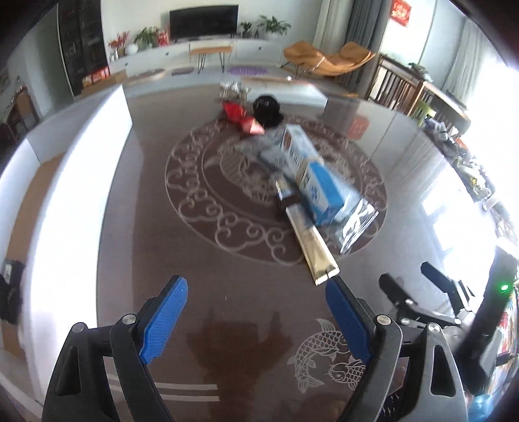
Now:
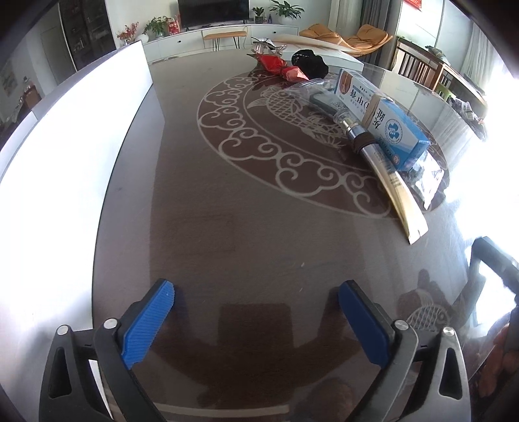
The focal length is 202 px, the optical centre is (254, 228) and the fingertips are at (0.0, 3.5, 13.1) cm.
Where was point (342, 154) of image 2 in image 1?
[272, 211]
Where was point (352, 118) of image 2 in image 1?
[285, 178]
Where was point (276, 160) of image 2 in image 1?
[217, 221]
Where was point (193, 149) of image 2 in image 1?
[161, 206]
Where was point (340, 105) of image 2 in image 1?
[282, 161]
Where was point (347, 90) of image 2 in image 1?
[288, 148]
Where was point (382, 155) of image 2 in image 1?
[302, 214]
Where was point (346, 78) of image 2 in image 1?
[287, 137]
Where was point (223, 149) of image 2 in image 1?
[181, 210]
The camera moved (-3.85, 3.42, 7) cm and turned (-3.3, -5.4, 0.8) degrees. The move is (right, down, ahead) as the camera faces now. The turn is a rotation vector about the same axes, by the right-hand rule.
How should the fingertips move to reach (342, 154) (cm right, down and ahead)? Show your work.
Same point in image 1: (272, 211)
Lens distortion: too large to triangulate
Depth by eye ≈ 16.4 cm
Right of the camera ≈ 8.1 cm
Down from the camera ≈ -6.7 cm
From the fingertips = (right, down, depth) - fingertips = (8.1, -6.7, 16.4) - (0.0, 3.5, 13.1) = (8.1, -10.2, 3.3) cm
Between the fingers? no
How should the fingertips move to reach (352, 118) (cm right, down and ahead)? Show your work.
Same point in image 1: (285, 178)
Lens distortion: too large to triangulate
Depth by eye ≈ 15.7 cm
Right of the camera ≈ 9.4 cm
Down from the camera ≈ -10.6 cm
From the fingertips = (right, down, depth) - fingertips = (9.4, -10.6, 15.7) - (0.0, 3.5, 13.1) = (9.4, -14.1, 2.6) cm
Between the fingers? no
